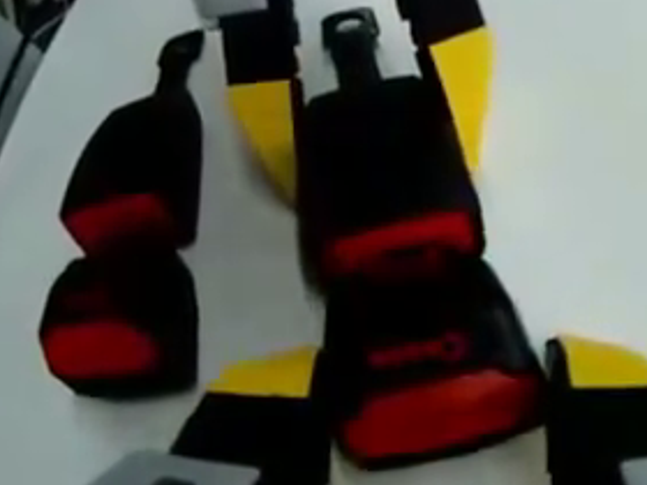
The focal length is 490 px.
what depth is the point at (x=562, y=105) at Close to 17 cm.
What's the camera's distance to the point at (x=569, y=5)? The depth is 21 cm.
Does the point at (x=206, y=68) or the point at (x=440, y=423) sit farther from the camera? The point at (x=206, y=68) lies farther out.
